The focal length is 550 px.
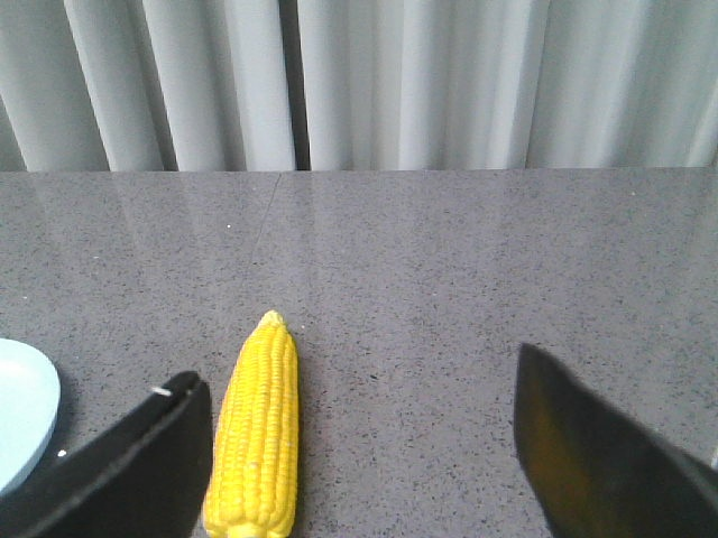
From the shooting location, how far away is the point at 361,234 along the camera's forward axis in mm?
580

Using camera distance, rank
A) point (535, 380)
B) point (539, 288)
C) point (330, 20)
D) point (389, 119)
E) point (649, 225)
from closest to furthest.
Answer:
1. point (535, 380)
2. point (539, 288)
3. point (649, 225)
4. point (330, 20)
5. point (389, 119)

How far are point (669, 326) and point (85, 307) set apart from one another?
0.492m

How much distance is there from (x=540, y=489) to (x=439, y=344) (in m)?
0.335

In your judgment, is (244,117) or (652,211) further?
(244,117)

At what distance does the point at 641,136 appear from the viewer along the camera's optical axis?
703mm

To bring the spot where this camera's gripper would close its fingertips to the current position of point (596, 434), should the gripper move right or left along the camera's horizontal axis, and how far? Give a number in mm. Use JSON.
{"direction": "right", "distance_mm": 33}

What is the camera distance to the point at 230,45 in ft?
2.145

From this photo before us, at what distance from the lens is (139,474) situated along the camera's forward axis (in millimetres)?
83

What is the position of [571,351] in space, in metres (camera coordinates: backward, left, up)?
(-0.429, -0.167, -0.074)

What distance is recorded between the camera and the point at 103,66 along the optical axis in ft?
2.148

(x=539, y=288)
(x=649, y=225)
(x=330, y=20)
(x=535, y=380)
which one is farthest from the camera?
(x=330, y=20)

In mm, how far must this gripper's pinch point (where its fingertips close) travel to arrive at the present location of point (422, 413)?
281

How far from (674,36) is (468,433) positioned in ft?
1.758

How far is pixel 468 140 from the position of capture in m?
0.707

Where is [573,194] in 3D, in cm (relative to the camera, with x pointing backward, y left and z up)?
(-64.1, -25.2, 7.1)

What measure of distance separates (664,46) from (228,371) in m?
0.602

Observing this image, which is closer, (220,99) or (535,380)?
(535,380)

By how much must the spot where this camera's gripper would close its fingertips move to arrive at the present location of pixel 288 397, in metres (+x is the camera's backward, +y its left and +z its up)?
(-0.231, 0.045, -0.057)

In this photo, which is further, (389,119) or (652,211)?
(389,119)

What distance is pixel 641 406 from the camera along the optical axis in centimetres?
38.4

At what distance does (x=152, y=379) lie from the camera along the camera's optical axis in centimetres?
41.6

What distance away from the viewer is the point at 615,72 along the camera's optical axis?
2.104ft

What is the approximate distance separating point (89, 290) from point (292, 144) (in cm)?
31.4

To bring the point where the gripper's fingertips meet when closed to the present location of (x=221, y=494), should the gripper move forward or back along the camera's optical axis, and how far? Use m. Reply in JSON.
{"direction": "forward", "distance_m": 0.171}

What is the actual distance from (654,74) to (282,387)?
0.587 metres

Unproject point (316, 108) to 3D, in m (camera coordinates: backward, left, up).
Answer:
(-0.682, 0.047, 0.182)
